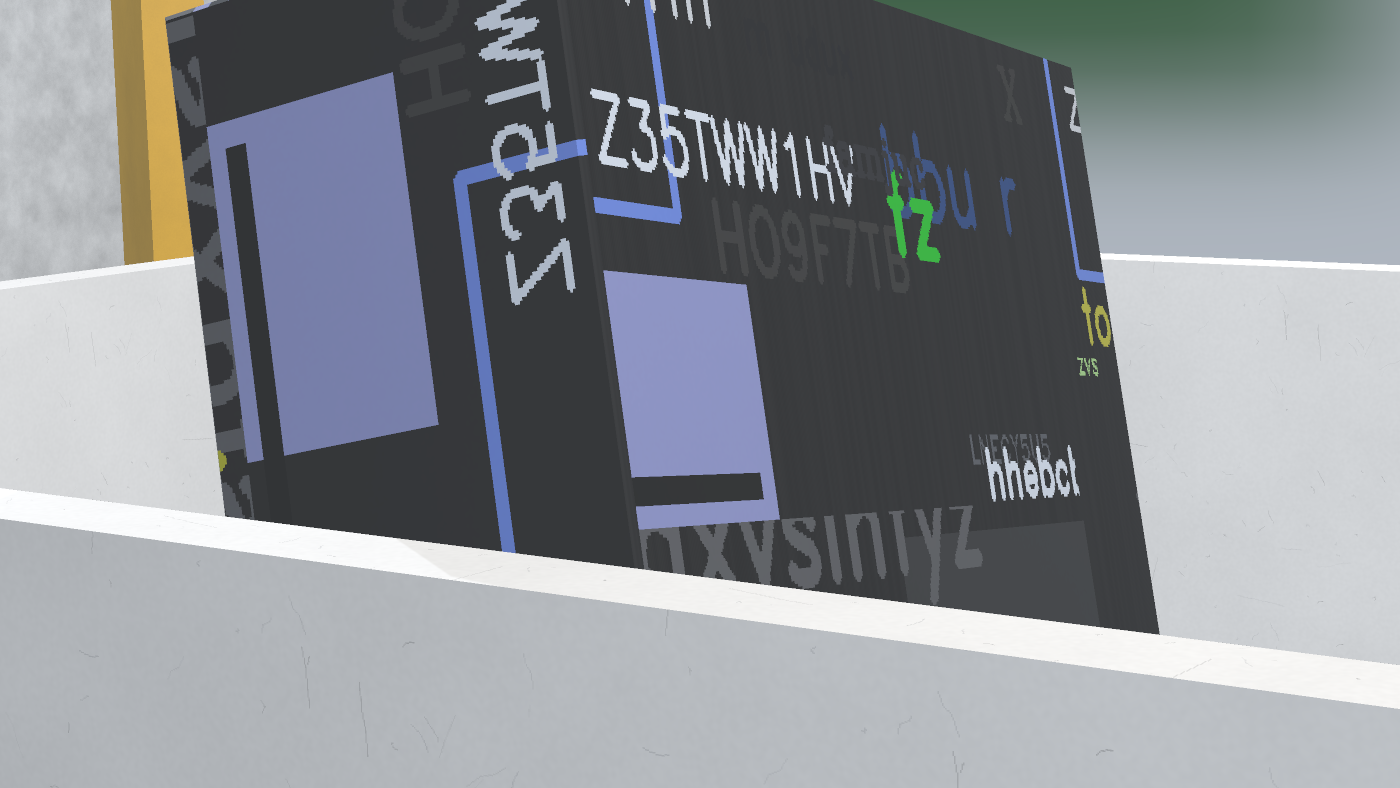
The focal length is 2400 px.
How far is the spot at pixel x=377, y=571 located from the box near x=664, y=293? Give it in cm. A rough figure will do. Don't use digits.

eight centimetres

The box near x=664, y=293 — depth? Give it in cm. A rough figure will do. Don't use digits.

twenty-nine centimetres

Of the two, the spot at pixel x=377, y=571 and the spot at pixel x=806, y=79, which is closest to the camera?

the spot at pixel x=377, y=571

